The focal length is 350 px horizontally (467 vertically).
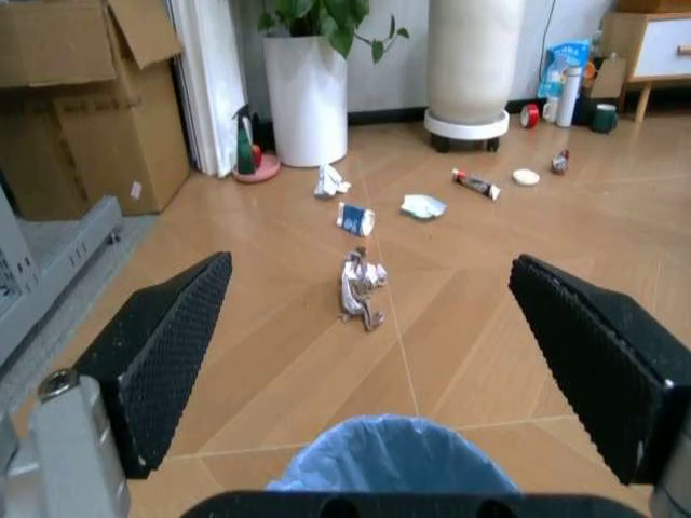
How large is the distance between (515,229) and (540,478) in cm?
69.6

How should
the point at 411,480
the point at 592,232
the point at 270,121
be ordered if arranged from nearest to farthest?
the point at 411,480
the point at 592,232
the point at 270,121

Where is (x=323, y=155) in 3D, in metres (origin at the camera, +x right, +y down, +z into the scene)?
(-0.089, -0.363, 1.611)

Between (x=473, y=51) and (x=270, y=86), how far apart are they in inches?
34.46

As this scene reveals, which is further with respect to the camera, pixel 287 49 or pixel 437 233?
pixel 287 49

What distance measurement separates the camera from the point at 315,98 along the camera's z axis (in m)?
1.50

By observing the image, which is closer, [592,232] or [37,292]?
[37,292]

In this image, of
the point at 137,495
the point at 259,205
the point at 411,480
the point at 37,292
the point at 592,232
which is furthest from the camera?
the point at 259,205

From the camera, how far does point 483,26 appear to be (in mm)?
1412

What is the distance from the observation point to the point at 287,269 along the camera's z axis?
102.6 cm

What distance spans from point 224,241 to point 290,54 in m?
0.67

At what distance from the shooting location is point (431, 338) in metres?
0.80

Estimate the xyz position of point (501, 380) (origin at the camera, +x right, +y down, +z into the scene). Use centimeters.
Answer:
(32.1, 18.1, 70.3)

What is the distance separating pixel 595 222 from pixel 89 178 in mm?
1760

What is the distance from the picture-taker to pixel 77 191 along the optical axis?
128.7 centimetres

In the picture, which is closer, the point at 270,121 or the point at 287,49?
the point at 287,49

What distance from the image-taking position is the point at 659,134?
66.22 inches

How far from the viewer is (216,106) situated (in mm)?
1492

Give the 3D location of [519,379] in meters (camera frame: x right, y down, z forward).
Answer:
(0.359, 0.180, 0.703)

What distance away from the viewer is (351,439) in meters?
0.36

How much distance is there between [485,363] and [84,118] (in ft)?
4.52

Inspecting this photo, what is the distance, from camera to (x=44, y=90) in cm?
114.6

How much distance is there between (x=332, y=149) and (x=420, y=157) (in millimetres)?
417
